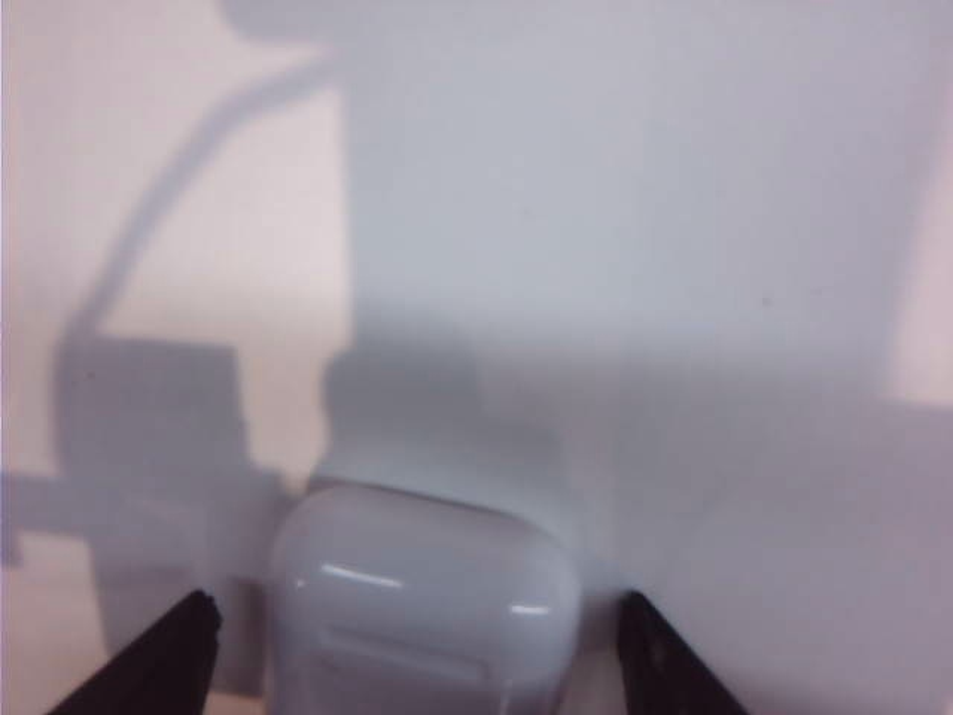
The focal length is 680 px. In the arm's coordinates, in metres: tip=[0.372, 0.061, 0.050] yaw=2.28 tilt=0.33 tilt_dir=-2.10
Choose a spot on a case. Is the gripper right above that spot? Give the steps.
Case: at (425, 611)
Spot straight below the gripper: (421, 618)
Error right in the image ≈ 0.002 m
Error up in the image ≈ 0.007 m
Image right, in the arm's axes = (cos(yaw), sin(yaw)) = (cos(2.28), sin(2.28)) = (-0.651, 0.759)
Image up, in the arm's axes = (-sin(yaw), cos(yaw)) = (-0.759, -0.651)
Move = error right × image right + error up × image up = 0.002 × (-0.651, 0.759) + 0.007 × (-0.759, -0.651) = (-0.007, -0.003) m
New position = tip + move = (0.372, 0.061) + (-0.007, -0.003) = (0.365, 0.058) m
Length of the move = √((-0.007)² + (-0.003)²) = 0.008 m
Lined up (within 0.02 m)? 0.008 < 0.02, so yes
